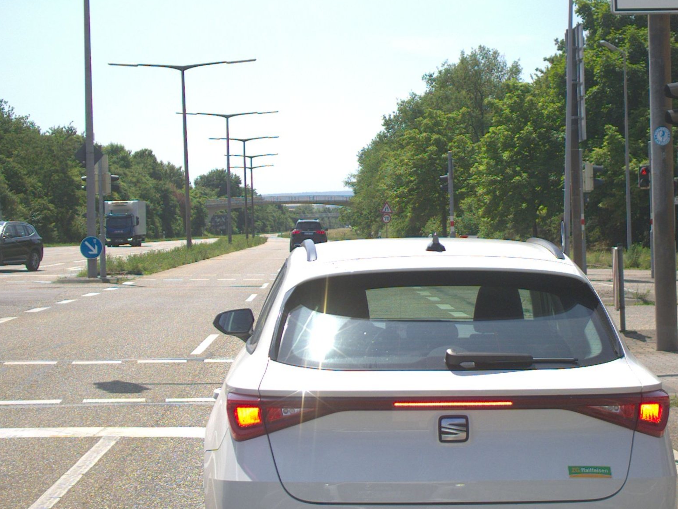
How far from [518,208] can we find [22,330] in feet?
145

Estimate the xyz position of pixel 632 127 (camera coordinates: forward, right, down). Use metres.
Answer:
(61.84, 12.05, -5.19)

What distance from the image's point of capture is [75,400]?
12950 mm

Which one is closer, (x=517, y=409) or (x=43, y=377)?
(x=517, y=409)

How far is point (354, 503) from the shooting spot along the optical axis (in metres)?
4.75

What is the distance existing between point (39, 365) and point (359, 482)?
11939 millimetres

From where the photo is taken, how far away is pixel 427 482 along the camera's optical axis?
4.75 m

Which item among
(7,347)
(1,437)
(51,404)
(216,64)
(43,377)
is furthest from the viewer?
(216,64)

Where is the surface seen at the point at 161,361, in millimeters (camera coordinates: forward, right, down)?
(16774, -1970, 1171)

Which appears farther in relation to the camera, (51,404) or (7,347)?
(7,347)

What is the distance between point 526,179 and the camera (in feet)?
207

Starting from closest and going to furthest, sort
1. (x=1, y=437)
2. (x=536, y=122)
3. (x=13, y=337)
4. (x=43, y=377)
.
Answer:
(x=1, y=437) < (x=43, y=377) < (x=13, y=337) < (x=536, y=122)

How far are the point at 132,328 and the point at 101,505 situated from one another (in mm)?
13491

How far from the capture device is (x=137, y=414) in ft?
39.3

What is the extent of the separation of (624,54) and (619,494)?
188 ft

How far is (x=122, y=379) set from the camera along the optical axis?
14688 millimetres

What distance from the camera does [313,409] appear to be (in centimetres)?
479

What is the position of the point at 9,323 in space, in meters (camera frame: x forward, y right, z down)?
(22.95, -5.00, 1.04)

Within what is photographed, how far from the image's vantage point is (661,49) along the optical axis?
2398 inches

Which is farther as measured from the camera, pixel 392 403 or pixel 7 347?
pixel 7 347

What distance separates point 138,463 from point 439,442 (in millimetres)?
5073

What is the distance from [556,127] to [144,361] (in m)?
49.1

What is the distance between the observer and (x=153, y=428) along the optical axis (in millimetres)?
11215
